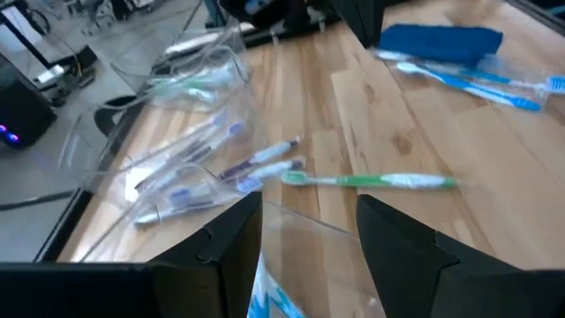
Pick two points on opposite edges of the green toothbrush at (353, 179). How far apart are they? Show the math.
Actual size ≈ 19.0 cm
Endpoints: (281, 178), (457, 182)
Size in the image = √((457 - 281)² + (182 - 178)²) = 176 px
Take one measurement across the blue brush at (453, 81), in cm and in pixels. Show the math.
Actual size ≈ 19.4 cm
Endpoints: (396, 64), (541, 109)
Size in the image = √((541 - 396)² + (109 - 64)²) = 152 px
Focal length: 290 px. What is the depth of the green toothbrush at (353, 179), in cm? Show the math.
Depth = focal length × actual size / size in the image = 290 × 19.0 / 176 = 31.3 cm
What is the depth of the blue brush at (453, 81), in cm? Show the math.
Depth = focal length × actual size / size in the image = 290 × 19.4 / 152 = 37.0 cm
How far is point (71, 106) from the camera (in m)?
3.20
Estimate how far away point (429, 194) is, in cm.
29.0
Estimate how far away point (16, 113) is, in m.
2.71
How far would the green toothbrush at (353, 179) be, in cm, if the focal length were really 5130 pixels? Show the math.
Depth = focal length × actual size / size in the image = 5130 × 19.0 / 176 = 553.8 cm
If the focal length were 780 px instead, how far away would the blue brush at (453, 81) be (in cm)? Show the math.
Depth = focal length × actual size / size in the image = 780 × 19.4 / 152 = 99.6 cm
